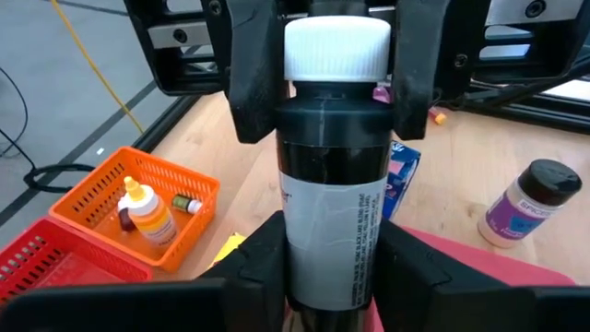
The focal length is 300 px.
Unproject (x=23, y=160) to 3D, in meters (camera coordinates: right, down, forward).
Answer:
(-1.407, -0.047, 1.517)

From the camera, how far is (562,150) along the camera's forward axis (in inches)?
18.42

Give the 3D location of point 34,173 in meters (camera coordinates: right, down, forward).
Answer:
(-1.072, 0.019, 1.204)

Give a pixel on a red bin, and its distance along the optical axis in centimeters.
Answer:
(55,267), 32.8 centimeters

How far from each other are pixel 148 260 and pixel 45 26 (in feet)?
10.493

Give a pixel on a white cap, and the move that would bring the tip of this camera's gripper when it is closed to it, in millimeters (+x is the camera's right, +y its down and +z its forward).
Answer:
(336, 48), offset (-1, -46, -43)

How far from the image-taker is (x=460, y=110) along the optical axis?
0.528m

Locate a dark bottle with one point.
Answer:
(333,184)

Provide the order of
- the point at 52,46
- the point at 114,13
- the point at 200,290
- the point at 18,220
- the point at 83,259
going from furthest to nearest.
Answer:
the point at 114,13
the point at 52,46
the point at 18,220
the point at 83,259
the point at 200,290

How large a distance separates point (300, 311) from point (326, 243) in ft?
0.082

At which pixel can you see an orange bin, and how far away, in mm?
(101, 188), 361 mm

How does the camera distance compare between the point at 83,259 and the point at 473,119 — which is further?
the point at 473,119

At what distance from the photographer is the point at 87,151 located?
156.0 cm

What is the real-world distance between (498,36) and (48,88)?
2522 millimetres

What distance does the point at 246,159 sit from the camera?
0.445 m

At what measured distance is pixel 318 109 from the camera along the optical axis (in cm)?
6.7

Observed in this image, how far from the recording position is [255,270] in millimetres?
64

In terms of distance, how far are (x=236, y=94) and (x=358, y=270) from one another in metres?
0.055

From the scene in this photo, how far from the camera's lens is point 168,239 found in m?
0.310

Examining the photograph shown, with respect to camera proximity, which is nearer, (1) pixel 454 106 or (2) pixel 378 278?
(2) pixel 378 278

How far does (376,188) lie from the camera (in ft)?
0.250
